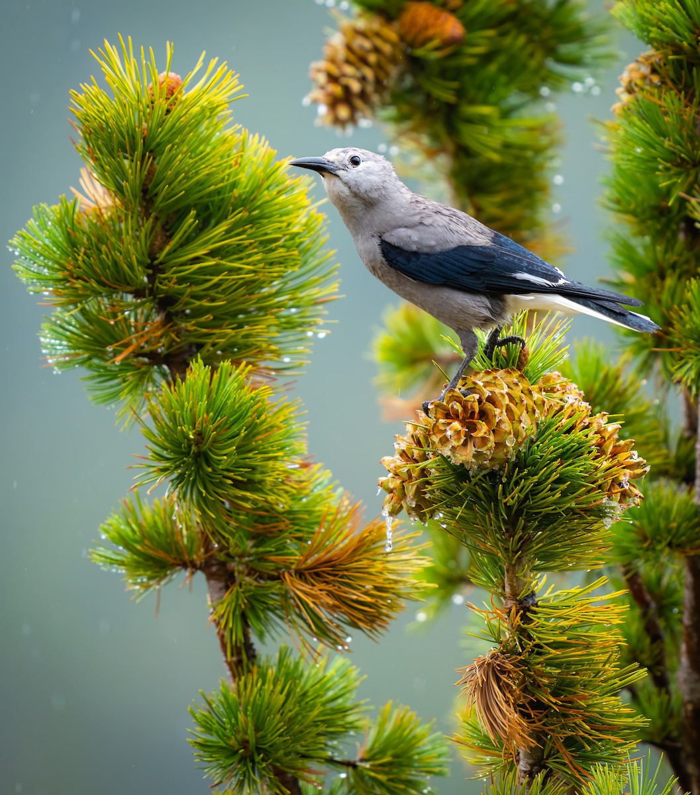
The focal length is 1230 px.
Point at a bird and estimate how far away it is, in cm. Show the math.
Location: (451, 258)
Opposite edges: (289, 162), (655, 330)
Apparent span = √((655 − 289)² + (330 − 162)²) = 403 px
Physical span ≈ 27.5 cm
Distance from the camera = focal length × physical span / apparent span = 1230 × 27.5 / 403 = 83.9 cm
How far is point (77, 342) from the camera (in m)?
0.83
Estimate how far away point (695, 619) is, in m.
0.87
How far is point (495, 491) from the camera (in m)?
0.72
